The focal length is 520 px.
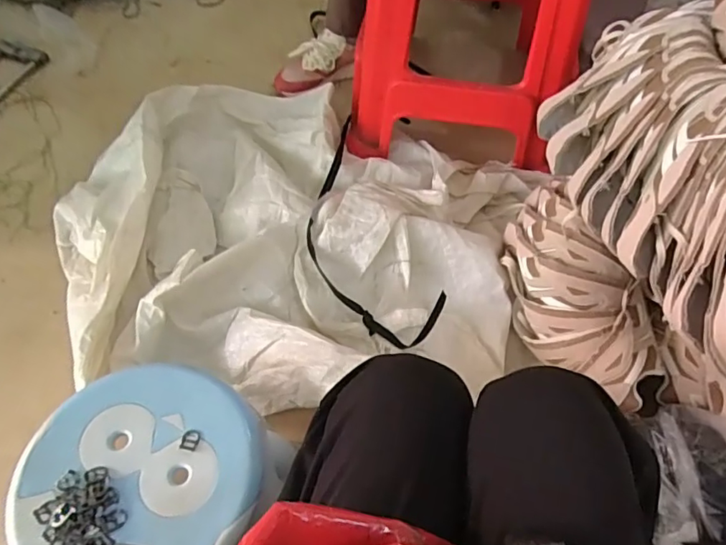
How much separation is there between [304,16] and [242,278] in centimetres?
74.1

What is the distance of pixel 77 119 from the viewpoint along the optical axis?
3.426ft

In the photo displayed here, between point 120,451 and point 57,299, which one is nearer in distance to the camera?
point 120,451

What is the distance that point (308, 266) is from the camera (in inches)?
31.24

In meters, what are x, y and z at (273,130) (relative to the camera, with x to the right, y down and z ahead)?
(-0.165, -0.264, 0.996)

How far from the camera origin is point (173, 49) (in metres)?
1.164

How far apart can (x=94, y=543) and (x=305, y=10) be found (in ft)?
3.741

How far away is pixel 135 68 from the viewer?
1131 mm

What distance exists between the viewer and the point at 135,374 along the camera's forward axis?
570 millimetres

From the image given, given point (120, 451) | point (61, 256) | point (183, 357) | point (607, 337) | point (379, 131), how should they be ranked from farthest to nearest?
point (379, 131), point (61, 256), point (183, 357), point (607, 337), point (120, 451)

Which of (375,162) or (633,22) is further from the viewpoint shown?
(375,162)

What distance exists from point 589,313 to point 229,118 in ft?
2.408

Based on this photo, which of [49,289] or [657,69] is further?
[49,289]

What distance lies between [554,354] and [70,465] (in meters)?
0.578

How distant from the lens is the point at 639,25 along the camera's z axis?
27.04 inches

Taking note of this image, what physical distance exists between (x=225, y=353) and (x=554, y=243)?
19.19 inches

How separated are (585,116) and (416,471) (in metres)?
0.540

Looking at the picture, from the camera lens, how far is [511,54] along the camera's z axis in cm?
117.3

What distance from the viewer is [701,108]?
0.563 m

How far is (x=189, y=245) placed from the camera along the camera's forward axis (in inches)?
31.90

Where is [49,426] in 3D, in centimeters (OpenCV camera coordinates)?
(-30.5, 15.0, 52.2)

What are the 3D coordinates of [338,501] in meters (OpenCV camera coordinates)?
(-0.015, 0.145, 0.328)

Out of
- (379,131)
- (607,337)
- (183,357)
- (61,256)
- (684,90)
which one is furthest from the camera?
(379,131)
